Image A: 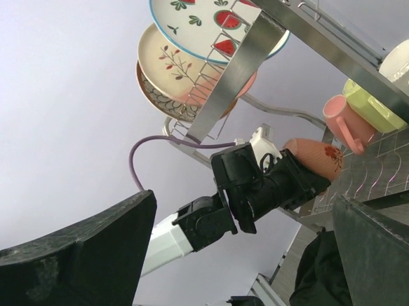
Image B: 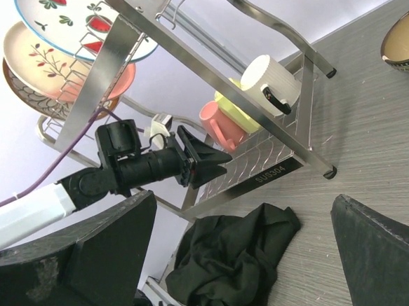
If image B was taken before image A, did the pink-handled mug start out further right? no
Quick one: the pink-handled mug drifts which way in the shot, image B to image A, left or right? right
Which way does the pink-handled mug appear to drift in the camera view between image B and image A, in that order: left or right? right
